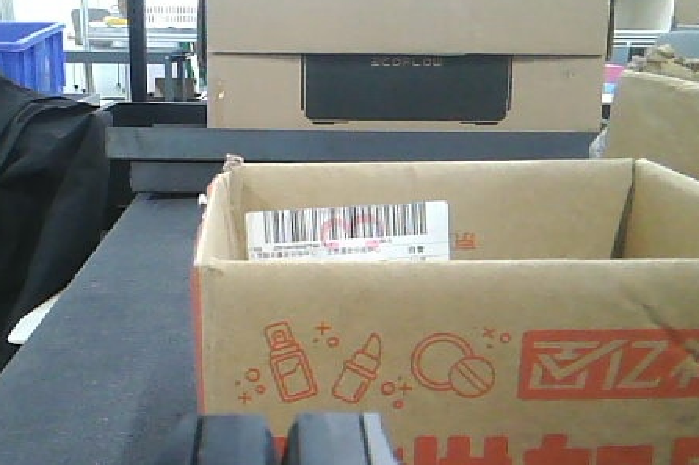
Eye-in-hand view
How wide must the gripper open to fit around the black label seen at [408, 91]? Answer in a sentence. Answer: Edge to edge, the black label seen at [408, 91] spans 7.4 cm.
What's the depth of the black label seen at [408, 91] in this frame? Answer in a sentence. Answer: From where the picture was taken, the black label seen at [408, 91] is about 91.6 cm away.
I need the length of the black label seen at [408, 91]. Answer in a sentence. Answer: The estimated length of the black label seen at [408, 91] is 24.5 cm.
